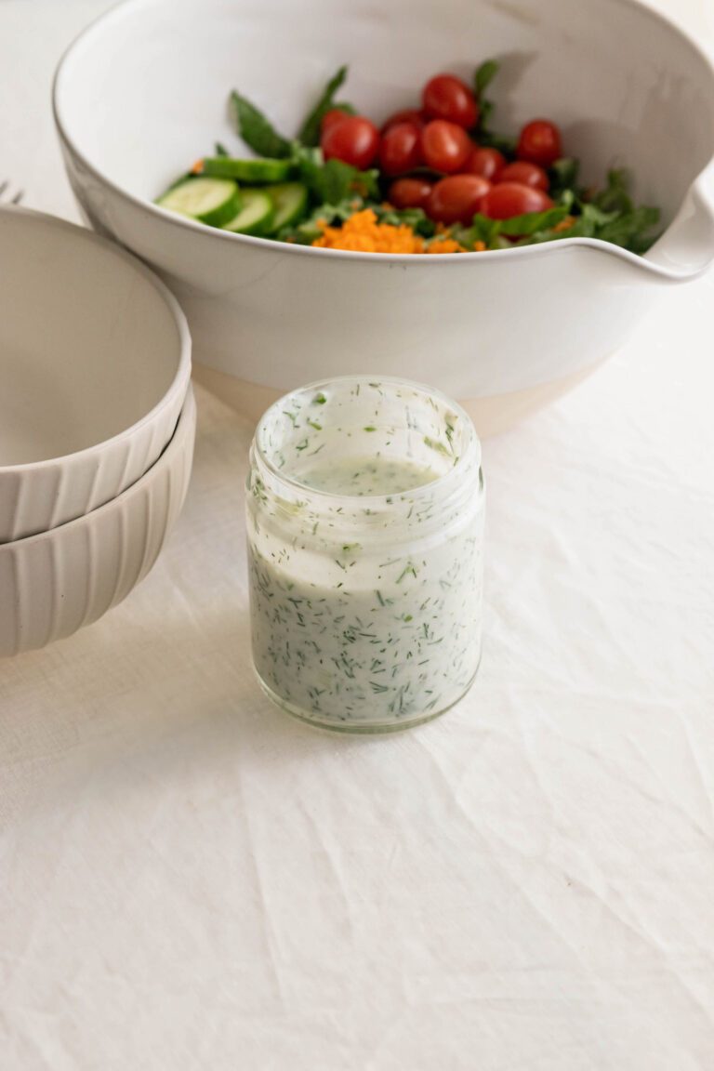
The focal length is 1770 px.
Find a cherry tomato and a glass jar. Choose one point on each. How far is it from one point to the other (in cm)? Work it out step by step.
Cherry tomato: pixel (513, 200), depth: about 72.5 cm
Glass jar: pixel (365, 553), depth: about 56.2 cm
Offset in the image plane: about 15.5 cm
Depth offset = 72.5 - 56.2 = 16.3 cm
Distance = sqrt(offset in the image plane^2 + depth offset^2) = sqrt(15.5^2 + 16.3^2) = 22.5 cm
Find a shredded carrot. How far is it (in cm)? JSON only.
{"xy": [383, 238], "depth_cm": 68.8}
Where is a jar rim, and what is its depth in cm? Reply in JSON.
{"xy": [395, 381], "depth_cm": 60.2}
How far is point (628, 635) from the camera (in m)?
0.63
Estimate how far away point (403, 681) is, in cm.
58.2
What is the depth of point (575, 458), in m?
0.70
